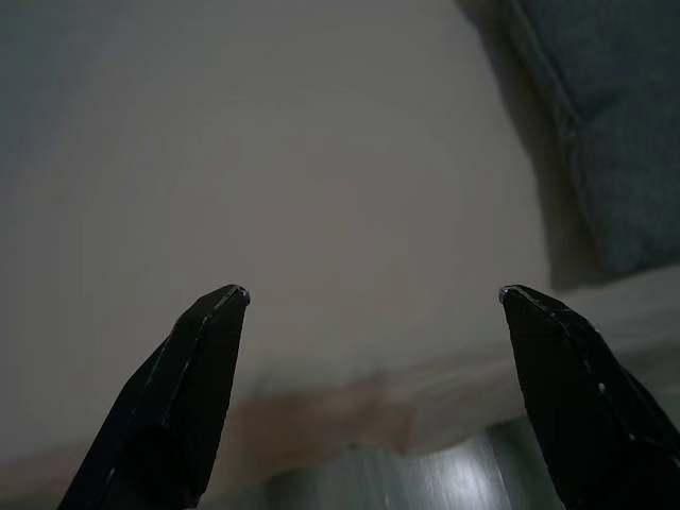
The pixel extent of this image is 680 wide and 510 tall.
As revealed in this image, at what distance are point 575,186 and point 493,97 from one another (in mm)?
131

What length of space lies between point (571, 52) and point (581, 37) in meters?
0.012

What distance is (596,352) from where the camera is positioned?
0.252 feet

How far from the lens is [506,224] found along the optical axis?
338 mm

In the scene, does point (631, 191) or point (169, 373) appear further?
point (631, 191)

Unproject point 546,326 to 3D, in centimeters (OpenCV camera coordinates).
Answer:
(4.2, 1.6, 9.0)

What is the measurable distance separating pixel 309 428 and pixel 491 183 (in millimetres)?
240

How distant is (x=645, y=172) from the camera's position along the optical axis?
10.79 inches

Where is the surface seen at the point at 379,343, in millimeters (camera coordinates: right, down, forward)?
(26, 65, 304)

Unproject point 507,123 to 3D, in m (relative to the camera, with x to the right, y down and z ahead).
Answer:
(0.149, -0.116, 0.391)

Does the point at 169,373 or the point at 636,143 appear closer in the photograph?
the point at 169,373

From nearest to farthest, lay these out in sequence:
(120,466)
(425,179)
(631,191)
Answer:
(120,466) → (631,191) → (425,179)

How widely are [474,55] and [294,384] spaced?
0.369m

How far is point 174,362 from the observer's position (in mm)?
76

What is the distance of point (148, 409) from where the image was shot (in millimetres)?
68

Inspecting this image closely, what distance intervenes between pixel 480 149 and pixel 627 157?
120mm

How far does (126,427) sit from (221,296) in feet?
0.124

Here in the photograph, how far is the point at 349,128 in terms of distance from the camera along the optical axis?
0.407 metres

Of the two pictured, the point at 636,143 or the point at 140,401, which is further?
the point at 636,143

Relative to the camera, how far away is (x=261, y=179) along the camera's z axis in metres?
0.382

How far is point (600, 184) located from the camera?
0.981ft

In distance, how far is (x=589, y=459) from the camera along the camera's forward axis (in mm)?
72

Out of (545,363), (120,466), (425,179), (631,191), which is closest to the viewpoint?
(120,466)
